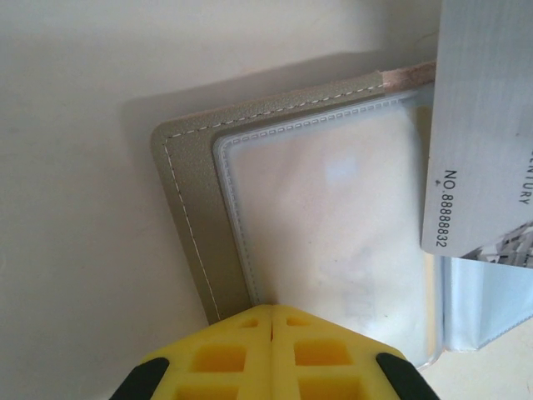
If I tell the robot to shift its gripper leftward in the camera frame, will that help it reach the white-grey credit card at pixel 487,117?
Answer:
no
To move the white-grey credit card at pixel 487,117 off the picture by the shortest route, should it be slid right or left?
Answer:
right
